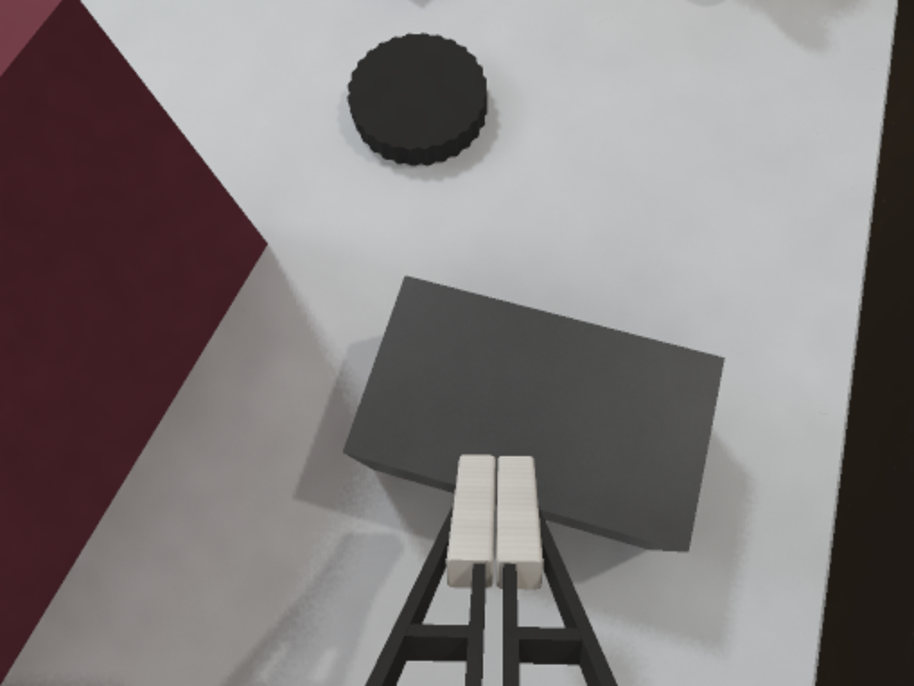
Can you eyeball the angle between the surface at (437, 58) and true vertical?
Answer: ~90 deg
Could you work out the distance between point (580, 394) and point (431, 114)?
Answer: ~14.4 cm
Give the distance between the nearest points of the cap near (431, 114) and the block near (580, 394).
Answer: ~7.3 cm
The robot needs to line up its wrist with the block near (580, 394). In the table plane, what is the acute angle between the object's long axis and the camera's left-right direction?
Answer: ~17 deg
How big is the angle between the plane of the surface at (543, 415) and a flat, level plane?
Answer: ~0 deg
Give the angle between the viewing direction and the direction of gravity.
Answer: ~19 deg
